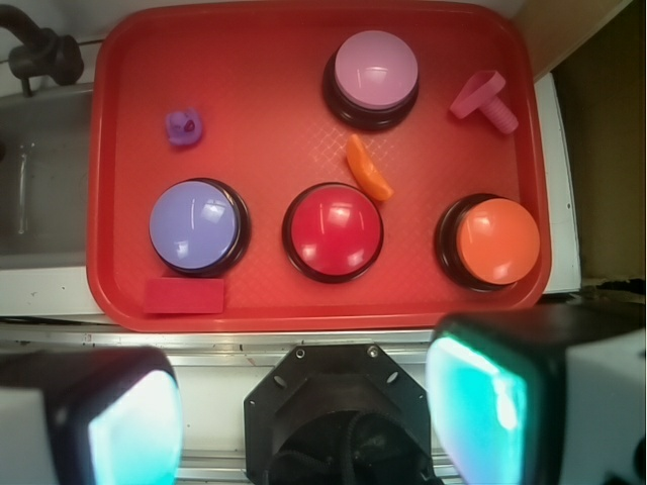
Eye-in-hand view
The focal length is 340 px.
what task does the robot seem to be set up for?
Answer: It looks set up to press the coloured buttons.
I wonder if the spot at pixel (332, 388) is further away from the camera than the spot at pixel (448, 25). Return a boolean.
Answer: false
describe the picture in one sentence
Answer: A top-down view of a red tray next to a sink, holding four round dome buttons and a few small plastic objects, with a gripper at the bottom edge.
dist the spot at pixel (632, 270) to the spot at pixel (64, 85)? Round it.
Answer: 55 centimetres
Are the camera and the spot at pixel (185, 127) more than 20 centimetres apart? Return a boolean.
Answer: true
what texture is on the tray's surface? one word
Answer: Crosshatched
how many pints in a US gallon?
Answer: 8 pints
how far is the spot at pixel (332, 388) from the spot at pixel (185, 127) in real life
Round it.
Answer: 24 centimetres
